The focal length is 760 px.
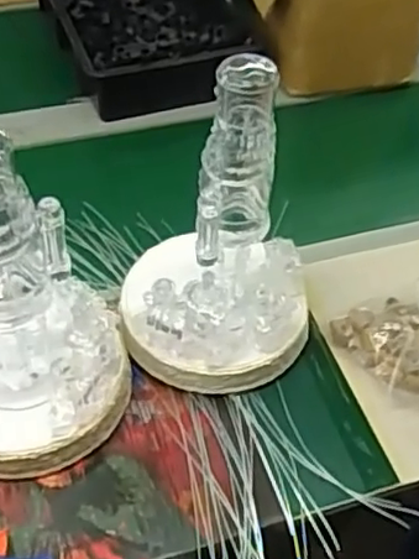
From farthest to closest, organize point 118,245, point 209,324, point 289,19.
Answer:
point 289,19
point 118,245
point 209,324

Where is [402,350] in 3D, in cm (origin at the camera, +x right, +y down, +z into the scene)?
(21.2, 7.8, 82.3)

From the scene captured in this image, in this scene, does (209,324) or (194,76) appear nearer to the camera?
(209,324)

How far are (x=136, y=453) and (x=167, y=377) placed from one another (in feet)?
0.285

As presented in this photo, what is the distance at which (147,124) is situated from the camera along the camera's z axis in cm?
115.5

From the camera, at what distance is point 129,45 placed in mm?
1137

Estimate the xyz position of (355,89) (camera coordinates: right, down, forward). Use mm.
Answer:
(233, -301, 1203)

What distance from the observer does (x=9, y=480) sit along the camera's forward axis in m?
0.740

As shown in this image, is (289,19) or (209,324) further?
(289,19)

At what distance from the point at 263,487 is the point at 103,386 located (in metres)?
0.189

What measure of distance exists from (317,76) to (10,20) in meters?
0.557

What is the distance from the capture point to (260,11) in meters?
1.114

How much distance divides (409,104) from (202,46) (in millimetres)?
376

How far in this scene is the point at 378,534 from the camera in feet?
4.140

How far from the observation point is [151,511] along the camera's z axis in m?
0.726

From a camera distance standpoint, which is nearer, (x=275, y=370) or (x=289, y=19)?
(x=275, y=370)

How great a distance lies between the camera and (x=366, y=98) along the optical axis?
125.4cm

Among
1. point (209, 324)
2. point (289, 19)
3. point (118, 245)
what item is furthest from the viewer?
point (289, 19)

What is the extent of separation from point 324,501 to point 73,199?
0.642 meters

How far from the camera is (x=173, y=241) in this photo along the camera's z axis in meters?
0.921

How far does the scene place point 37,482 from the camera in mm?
743

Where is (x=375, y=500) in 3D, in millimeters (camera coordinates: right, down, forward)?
(164, 219, 742)

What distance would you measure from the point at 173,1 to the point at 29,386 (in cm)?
79.7
